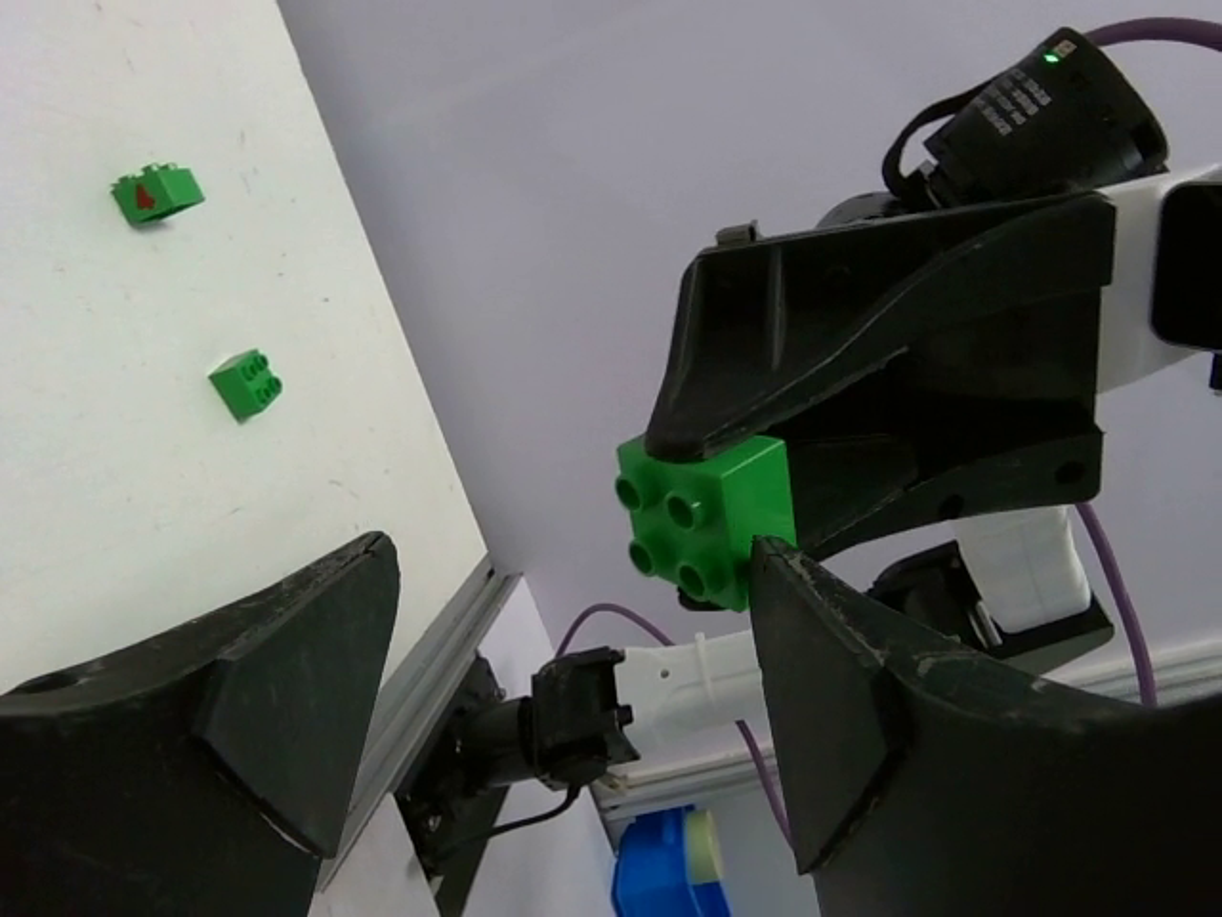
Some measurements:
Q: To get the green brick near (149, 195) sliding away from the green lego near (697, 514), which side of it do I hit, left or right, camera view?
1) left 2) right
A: 2) right
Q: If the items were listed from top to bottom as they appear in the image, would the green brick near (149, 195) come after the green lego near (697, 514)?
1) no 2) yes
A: 1) no
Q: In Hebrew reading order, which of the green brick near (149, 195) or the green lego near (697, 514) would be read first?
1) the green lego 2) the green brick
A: 1) the green lego
